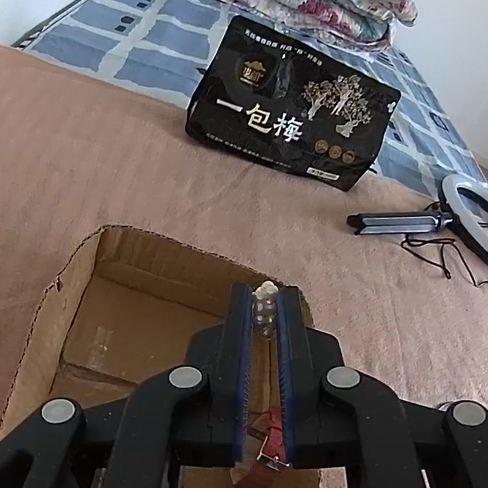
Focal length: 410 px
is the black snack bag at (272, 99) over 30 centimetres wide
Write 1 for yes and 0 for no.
0
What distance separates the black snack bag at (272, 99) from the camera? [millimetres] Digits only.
463
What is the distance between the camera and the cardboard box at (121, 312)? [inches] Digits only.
11.2
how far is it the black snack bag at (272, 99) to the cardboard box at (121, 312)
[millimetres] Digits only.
290
